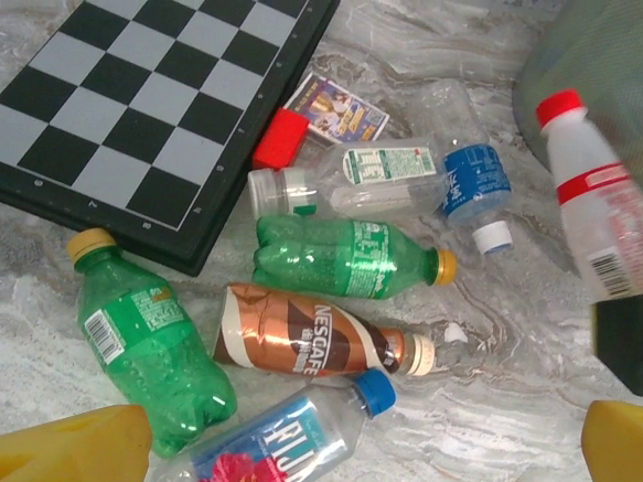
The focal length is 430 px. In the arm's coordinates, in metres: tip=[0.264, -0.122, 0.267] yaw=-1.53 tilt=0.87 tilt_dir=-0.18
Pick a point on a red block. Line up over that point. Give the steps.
Red block: at (282, 140)
Going straight down, the gripper lands at: (286, 439)
Gap right in the picture: about -0.018 m
Gap up in the picture: about 0.238 m
Picture right, in the arm's axes = (cos(yaw), sin(yaw)) = (cos(-1.53), sin(-1.53)) = (0.041, -0.999)
Picture up, in the arm's axes = (-sin(yaw), cos(yaw)) = (0.999, 0.041)
Move = gap right * picture right + gap up * picture up = -0.018 * (0.041, -0.999) + 0.238 * (0.999, 0.041) = (0.237, 0.028) m
Target = tip + move = (0.264, -0.122) + (0.237, 0.028) = (0.501, -0.094) m
Distance to move = sqrt(0.237^2 + 0.028^2) = 0.239 m
Lined up already (within 0.02 m)? 0.239 >= 0.02, so no
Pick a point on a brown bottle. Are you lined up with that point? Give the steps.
Brown bottle: at (280, 331)
Going straight down, the gripper lands at: (286, 439)
Gap right in the picture: about -0.009 m
Gap up in the picture: about 0.066 m
Picture right, in the arm's axes = (cos(yaw), sin(yaw)) = (cos(-1.53), sin(-1.53)) = (0.041, -0.999)
Picture up, in the arm's axes = (-sin(yaw), cos(yaw)) = (0.999, 0.041)
Move = gap right * picture right + gap up * picture up = -0.009 * (0.041, -0.999) + 0.066 * (0.999, 0.041) = (0.066, 0.012) m
Target = tip + move = (0.264, -0.122) + (0.066, 0.012) = (0.330, -0.110) m
Distance to move = sqrt(0.066^2 + 0.012^2) = 0.067 m
Lined up (within 0.02 m)? 0.067 >= 0.02, so no
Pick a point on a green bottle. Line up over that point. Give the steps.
Green bottle: at (146, 342)
Going straight down, the gripper lands at: (286, 439)
Gap right in the picture: about -0.091 m
Gap up in the picture: about 0.055 m
Picture right, in the arm's axes = (cos(yaw), sin(yaw)) = (cos(-1.53), sin(-1.53)) = (0.041, -0.999)
Picture up, in the arm's axes = (-sin(yaw), cos(yaw)) = (0.999, 0.041)
Move = gap right * picture right + gap up * picture up = -0.091 * (0.041, -0.999) + 0.055 * (0.999, 0.041) = (0.051, 0.093) m
Target = tip + move = (0.264, -0.122) + (0.051, 0.093) = (0.315, -0.029) m
Distance to move = sqrt(0.051^2 + 0.093^2) = 0.106 m
Lined up already (within 0.02 m)? 0.106 >= 0.02, so no
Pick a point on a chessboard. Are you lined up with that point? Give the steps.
Chessboard: at (134, 120)
Going straight down, the gripper lands at: (286, 439)
Gap right in the picture: about -0.134 m
Gap up in the picture: about 0.229 m
Picture right, in the arm's axes = (cos(yaw), sin(yaw)) = (cos(-1.53), sin(-1.53)) = (0.041, -0.999)
Picture up, in the arm's axes = (-sin(yaw), cos(yaw)) = (0.999, 0.041)
Move = gap right * picture right + gap up * picture up = -0.134 * (0.041, -0.999) + 0.229 * (0.999, 0.041) = (0.223, 0.143) m
Target = tip + move = (0.264, -0.122) + (0.223, 0.143) = (0.487, 0.021) m
Distance to move = sqrt(0.223^2 + 0.143^2) = 0.265 m
Lined up (within 0.02 m)? 0.265 >= 0.02, so no
